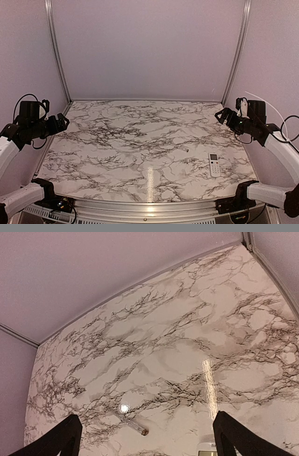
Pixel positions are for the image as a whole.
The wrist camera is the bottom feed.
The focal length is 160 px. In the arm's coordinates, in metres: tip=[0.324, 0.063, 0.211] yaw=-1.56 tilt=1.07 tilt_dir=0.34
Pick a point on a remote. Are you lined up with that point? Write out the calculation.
Remote: at (207, 447)
Spot straight below the gripper: (207, 420)
Offset right in the image ≈ 0.000 m
Offset up in the image ≈ -0.047 m
Image right, in the arm's axes = (cos(yaw), sin(yaw)) = (cos(-1.56), sin(-1.56)) = (0.011, -1.000)
Image up, in the arm's axes = (-sin(yaw), cos(yaw)) = (1.000, 0.011)
Move = offset right × image right + offset up × image up = 0.000 × (0.011, -1.000) + (-0.047) × (1.000, 0.011) = (-0.047, -0.001) m
New position = tip + move = (0.324, 0.063) + (-0.047, -0.001) = (0.277, 0.062) m
Length of the move = √((-0.047)² + (-0.001)²) = 0.047 m
Lined up (within 0.02 m)? 0.047 ≥ 0.02, so no
